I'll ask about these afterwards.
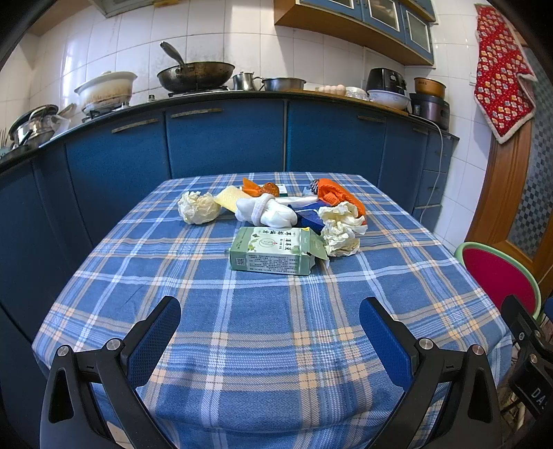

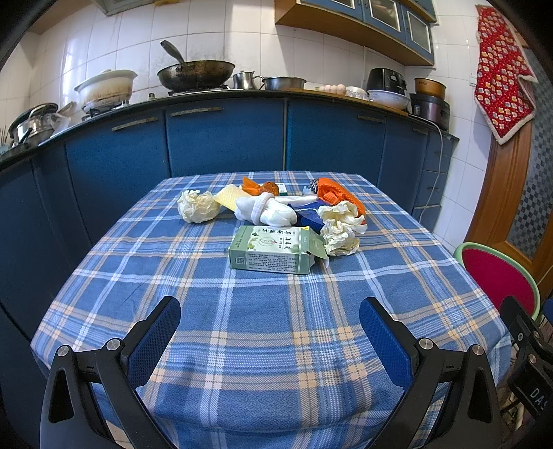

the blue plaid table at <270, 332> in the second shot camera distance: 16.4 cm
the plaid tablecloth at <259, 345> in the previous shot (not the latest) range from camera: 15.4 cm
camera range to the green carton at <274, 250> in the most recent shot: 21.9 cm
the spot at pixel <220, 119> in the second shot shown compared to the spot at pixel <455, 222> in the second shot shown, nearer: the spot at pixel <220, 119> in the second shot shown
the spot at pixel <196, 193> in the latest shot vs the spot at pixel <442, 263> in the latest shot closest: the spot at pixel <442, 263> in the latest shot
